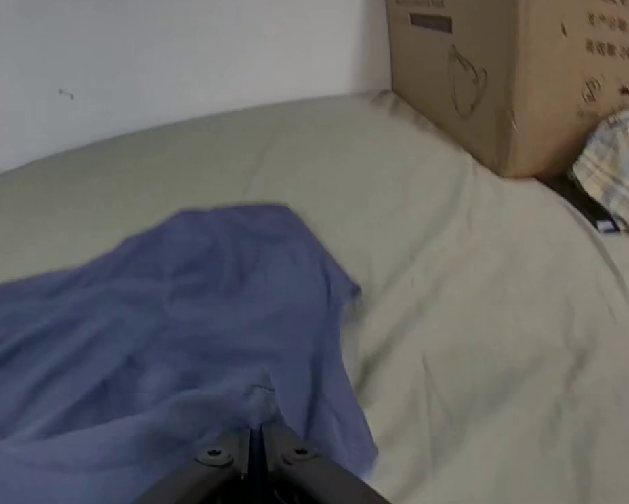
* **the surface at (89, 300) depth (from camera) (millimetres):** 353
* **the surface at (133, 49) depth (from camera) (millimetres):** 874
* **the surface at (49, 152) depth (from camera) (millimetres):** 986
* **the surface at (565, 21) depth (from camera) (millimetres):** 399
